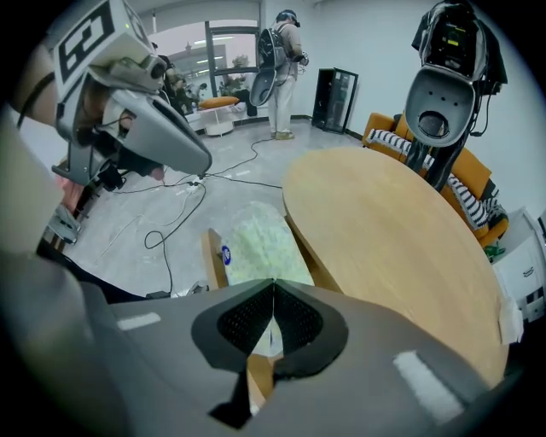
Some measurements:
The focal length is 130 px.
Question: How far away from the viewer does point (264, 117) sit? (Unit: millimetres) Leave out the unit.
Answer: 2188

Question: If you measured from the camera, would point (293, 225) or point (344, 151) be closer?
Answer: point (293, 225)

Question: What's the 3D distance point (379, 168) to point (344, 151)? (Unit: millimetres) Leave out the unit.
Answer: 112

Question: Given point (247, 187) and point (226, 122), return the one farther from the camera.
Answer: point (226, 122)

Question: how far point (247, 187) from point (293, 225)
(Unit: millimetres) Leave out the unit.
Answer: 809

